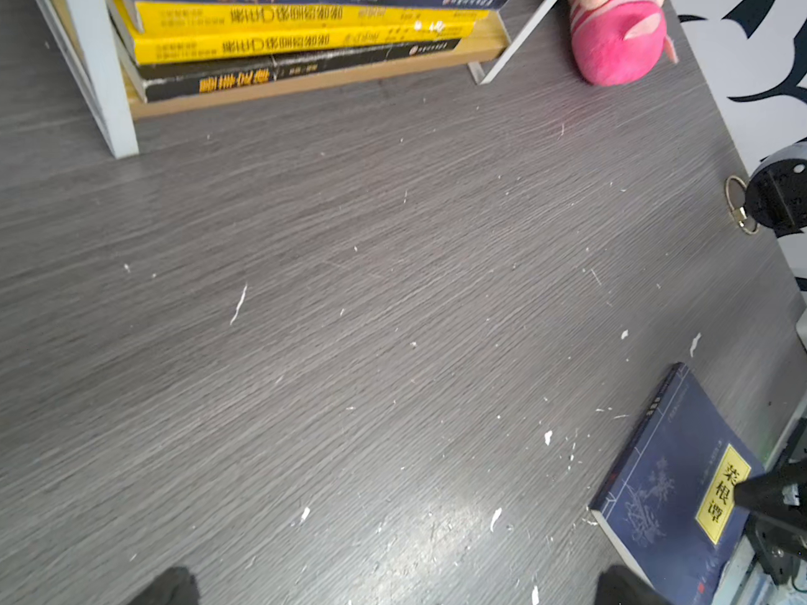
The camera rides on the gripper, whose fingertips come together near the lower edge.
| the yellow label at (715, 509) lateral offset from the gripper axis | 11.8 in right |
| gripper lateral delta to the navy book at (661, 507) | 9.0 in right |
| move to the yellow book at (202, 46) in tool frame | 3.4 in left; 4.7 in up; 6.7 in forward |
| forward fingertip travel left to the dark book at (164, 80) | 6.4 in |
| claw alignment to the dark book at (164, 80) | 4.0 in left; 4.2 in up |
